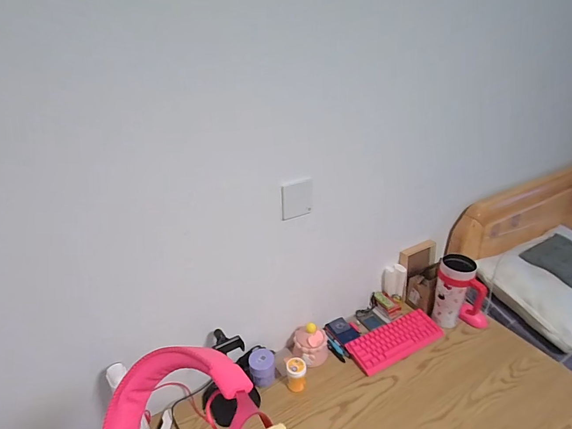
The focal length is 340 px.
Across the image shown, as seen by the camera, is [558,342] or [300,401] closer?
[300,401]

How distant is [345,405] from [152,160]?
92.8 centimetres

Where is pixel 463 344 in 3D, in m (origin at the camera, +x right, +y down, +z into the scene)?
(0.536, 0.391, 1.015)

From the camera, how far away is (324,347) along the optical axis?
98.2cm

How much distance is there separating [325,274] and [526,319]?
65.8cm

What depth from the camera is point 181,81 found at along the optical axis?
3.486 ft

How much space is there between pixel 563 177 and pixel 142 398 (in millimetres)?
1461

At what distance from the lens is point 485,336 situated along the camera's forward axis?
102.6cm

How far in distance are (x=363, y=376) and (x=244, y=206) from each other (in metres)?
0.61

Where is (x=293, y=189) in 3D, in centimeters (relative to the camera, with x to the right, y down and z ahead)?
(1.7, -5.8, 80.5)

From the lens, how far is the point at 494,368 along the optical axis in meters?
0.95

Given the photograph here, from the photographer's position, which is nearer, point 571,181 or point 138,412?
point 138,412

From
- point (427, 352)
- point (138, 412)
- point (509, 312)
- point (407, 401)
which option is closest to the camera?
point (138, 412)

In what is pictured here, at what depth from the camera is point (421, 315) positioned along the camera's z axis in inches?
42.08

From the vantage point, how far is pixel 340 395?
89.0cm

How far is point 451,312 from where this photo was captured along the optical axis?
3.456 ft

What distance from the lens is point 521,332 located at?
3.619 feet

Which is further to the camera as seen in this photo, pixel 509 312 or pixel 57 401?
pixel 509 312

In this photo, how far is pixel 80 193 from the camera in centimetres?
107.3

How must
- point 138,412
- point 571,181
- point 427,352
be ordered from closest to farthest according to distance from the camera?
point 138,412, point 427,352, point 571,181

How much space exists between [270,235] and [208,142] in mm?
356

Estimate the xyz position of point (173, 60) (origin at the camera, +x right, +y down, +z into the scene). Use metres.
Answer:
(-0.337, -0.460, 1.045)

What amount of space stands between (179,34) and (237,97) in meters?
0.24
